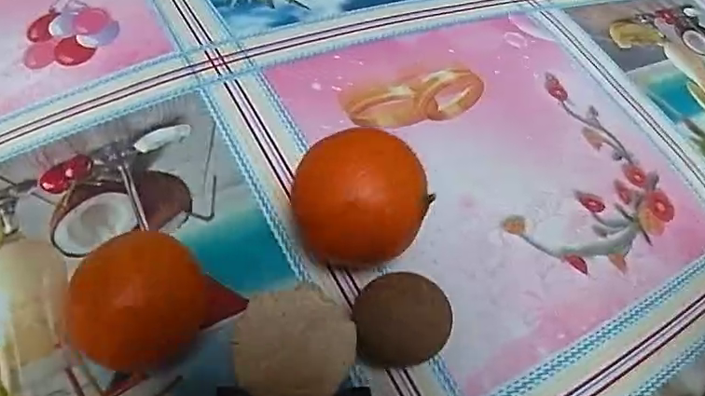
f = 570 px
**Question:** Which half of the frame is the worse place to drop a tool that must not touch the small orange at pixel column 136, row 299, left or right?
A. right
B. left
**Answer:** B

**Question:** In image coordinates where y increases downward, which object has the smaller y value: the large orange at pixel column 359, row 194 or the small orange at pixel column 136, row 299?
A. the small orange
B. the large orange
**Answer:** B

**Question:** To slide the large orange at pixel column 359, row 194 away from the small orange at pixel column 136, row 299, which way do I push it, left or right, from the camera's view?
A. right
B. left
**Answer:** A

